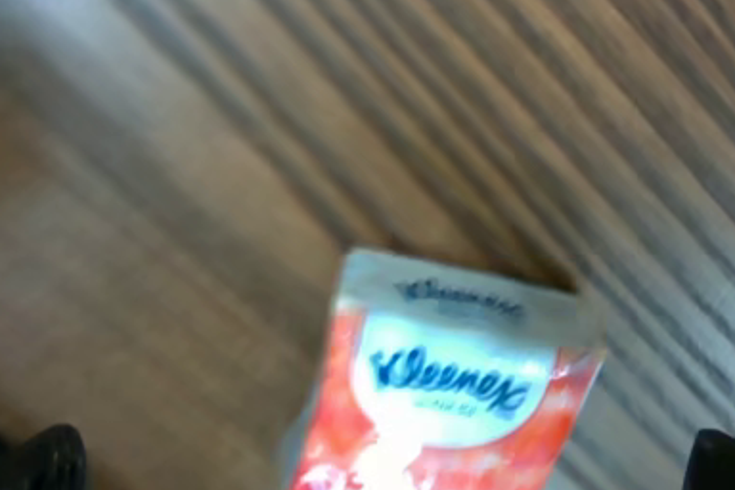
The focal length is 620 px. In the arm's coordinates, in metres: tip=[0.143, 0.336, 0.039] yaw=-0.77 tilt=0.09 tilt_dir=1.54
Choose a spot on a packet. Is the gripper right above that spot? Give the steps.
Packet: at (458, 374)
Going straight down, the gripper lands at: (393, 376)
Offset right in the picture ≈ 0.011 m
Offset up in the picture ≈ 0.001 m
Picture right, in the arm's axes = (cos(yaw), sin(yaw)) = (cos(-0.77), sin(-0.77)) = (0.718, -0.696)
Picture up, in the arm's axes = (-sin(yaw), cos(yaw)) = (0.696, 0.718)
Move = offset right · picture right + offset up · picture up = 0.011 · (0.718, -0.696) + 0.001 · (0.696, 0.718) = (0.009, -0.007) m
New position = tip + move = (0.143, 0.336) + (0.009, -0.007) = (0.152, 0.329) m
Distance to move = √(0.009² + (-0.007)²) = 0.011 m
Lined up (within 0.02 m)? 0.011 < 0.02, so yes
